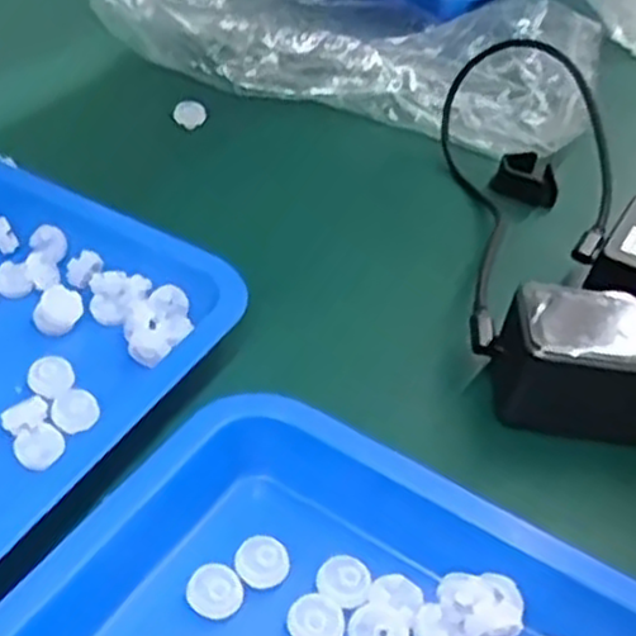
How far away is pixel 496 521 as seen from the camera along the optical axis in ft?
1.199

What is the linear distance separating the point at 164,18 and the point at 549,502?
0.412 m

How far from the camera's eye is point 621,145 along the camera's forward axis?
757mm

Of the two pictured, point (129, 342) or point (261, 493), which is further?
point (129, 342)

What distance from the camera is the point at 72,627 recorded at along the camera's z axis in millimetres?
322

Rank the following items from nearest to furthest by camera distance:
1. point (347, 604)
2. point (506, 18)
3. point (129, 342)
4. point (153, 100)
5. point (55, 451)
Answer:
point (347, 604), point (55, 451), point (129, 342), point (153, 100), point (506, 18)

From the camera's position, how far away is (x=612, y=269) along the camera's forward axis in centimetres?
46.6

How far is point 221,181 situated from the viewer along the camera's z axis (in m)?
0.593

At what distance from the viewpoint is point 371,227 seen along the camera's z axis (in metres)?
0.583

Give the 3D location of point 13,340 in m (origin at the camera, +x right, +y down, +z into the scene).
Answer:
(-0.150, 0.011, 0.435)

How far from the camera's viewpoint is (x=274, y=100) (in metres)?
0.641

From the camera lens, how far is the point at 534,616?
35.6cm

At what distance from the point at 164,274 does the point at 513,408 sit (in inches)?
7.14

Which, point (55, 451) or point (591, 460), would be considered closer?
point (55, 451)

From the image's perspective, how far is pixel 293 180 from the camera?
598mm

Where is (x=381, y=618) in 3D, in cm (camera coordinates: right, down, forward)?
(2.3, 11.2, 33.8)

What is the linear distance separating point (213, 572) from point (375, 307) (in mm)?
241

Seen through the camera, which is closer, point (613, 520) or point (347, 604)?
point (347, 604)

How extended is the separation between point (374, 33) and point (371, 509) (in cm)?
50.5

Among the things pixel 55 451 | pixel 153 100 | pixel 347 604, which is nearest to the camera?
pixel 347 604

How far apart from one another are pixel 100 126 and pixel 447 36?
291mm

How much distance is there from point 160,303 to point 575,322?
0.639 ft

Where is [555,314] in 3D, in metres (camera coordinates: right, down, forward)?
(0.107, -0.001, 0.434)
